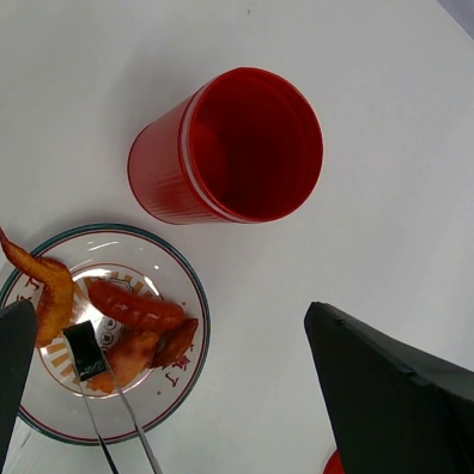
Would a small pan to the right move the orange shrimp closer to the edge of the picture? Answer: yes
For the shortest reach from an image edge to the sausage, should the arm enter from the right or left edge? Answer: left
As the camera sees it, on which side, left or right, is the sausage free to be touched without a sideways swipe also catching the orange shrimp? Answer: right
